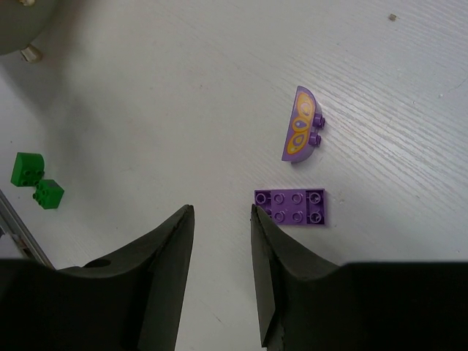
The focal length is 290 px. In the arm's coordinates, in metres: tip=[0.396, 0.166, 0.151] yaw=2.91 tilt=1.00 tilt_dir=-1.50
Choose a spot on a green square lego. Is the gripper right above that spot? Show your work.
Green square lego: pixel (28, 168)
Spot straight below the gripper: (282, 204)
Gap right in the picture ≈ -0.381 m
Gap up in the picture ≈ 0.042 m
Picture right, in the arm's axes = (cos(yaw), sin(yaw)) = (cos(2.91), sin(2.91)) = (-0.973, 0.230)
Picture up, in the arm's axes = (-sin(yaw), cos(yaw)) = (-0.230, -0.973)
Move = gap right * picture right + gap up * picture up = -0.381 * (-0.973, 0.230) + 0.042 * (-0.230, -0.973) = (0.361, -0.128) m
Goal = tip + move = (0.396, 0.166) + (0.361, -0.128) = (0.757, 0.038) m
Distance to move = sqrt(0.361^2 + (-0.128)^2) = 0.383 m
Lined up (within 0.02 m)? 0.383 >= 0.02, so no
